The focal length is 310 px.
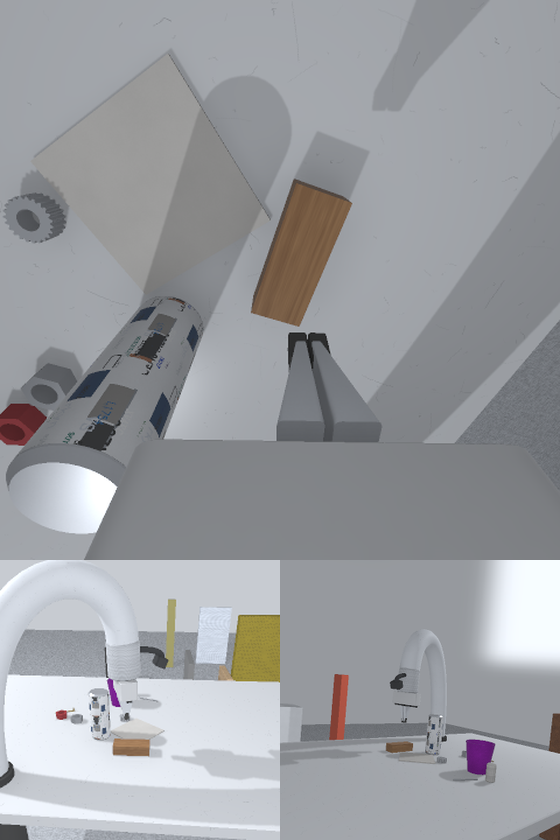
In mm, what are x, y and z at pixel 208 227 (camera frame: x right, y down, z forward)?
(-50, -37, 213)

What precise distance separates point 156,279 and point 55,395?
0.481 feet

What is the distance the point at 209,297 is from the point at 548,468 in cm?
169.3

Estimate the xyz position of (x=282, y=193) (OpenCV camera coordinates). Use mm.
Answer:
(2, -58, 208)

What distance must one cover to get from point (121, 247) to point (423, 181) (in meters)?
0.211

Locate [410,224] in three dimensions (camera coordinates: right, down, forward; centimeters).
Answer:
(9.2, -3.9, 21.8)

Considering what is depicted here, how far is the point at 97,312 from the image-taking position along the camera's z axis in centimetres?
24.1

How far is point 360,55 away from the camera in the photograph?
0.178m

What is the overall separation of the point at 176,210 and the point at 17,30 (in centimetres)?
12.4

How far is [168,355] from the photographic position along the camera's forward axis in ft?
0.598

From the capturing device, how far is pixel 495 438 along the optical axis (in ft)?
3.868

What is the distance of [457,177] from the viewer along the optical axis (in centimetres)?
20.6

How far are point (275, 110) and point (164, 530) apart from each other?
0.199m

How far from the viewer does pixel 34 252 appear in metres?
0.221

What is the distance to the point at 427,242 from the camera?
22.3 centimetres

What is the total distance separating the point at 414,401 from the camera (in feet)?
0.932

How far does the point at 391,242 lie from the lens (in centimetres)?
22.3

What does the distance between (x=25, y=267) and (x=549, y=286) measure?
1.291 ft
